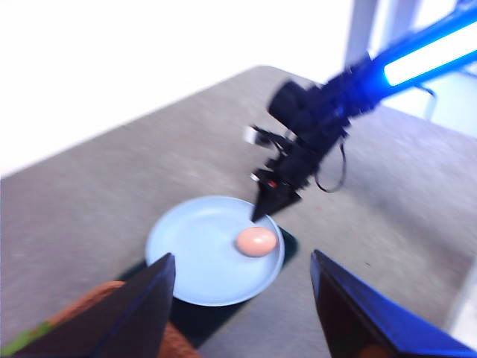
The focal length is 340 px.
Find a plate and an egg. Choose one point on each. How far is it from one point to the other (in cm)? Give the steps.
Plate: at (199, 230), depth ≈ 60.0 cm
Egg: at (256, 242), depth ≈ 54.9 cm
Difference across the image ≈ 10.0 cm
Depth difference = 60.0 - 54.9 = 5.1 cm
Distance = √(difference across the image² + depth difference²) = √(10.0² + 5.1²) = 11.2 cm
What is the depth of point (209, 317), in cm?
47.9
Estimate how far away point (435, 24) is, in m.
0.36
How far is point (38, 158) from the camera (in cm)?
76.2
